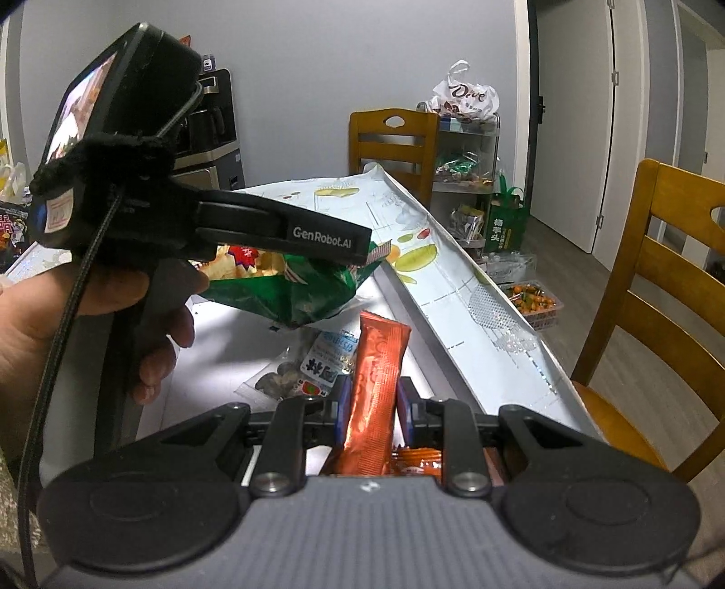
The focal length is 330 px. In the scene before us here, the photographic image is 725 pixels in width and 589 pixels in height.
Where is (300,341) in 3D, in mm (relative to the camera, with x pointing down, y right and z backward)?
(25, -45, -218)

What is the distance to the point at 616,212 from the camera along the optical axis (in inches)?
70.40

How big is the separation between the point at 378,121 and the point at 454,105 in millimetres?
335

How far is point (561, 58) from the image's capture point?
1.713 metres

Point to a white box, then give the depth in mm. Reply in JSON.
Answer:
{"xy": [236, 335], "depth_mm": 273}

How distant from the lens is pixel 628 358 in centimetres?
121.3

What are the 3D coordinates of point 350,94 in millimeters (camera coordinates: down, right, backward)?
(-920, -79, -1276)

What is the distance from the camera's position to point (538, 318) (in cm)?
140.1

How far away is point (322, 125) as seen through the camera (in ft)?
4.429

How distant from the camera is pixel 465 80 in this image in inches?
44.98

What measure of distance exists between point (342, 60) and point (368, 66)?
0.118 m

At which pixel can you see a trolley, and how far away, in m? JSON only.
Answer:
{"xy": [466, 150], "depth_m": 1.350}

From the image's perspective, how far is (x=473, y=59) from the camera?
1.188 metres

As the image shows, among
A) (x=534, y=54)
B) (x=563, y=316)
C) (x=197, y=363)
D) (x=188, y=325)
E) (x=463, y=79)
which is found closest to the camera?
(x=188, y=325)

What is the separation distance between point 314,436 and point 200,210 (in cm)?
8.4

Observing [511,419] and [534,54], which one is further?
[534,54]

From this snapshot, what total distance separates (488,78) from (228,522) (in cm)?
171.8

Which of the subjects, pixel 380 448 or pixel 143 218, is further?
pixel 380 448

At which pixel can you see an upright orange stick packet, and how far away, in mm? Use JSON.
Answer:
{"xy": [379, 386], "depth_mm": 131}

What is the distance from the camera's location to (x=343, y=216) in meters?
0.515
